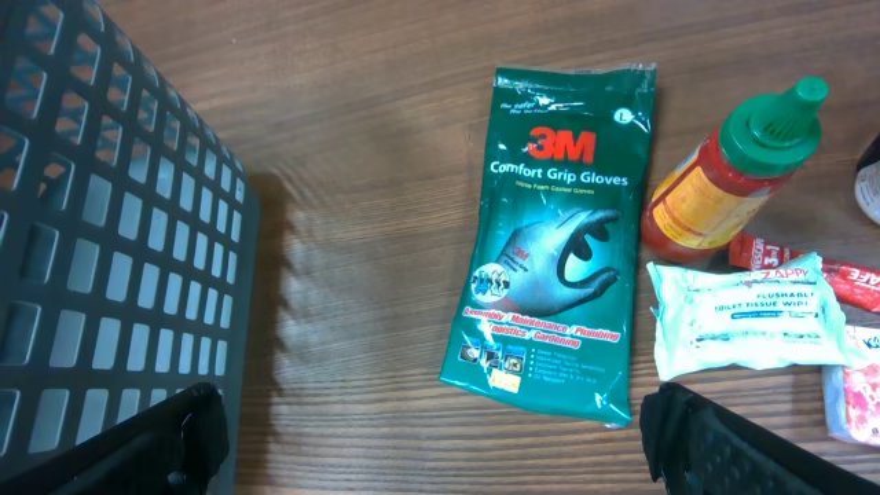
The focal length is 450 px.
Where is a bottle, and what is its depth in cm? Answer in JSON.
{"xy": [710, 197], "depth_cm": 25.7}
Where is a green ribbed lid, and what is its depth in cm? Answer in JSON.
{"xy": [772, 131], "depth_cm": 21.0}
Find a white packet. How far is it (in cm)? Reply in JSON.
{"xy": [759, 318], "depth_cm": 29.6}
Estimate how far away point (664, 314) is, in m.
0.32
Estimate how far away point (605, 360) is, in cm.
32.3
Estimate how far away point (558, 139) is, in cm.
38.3
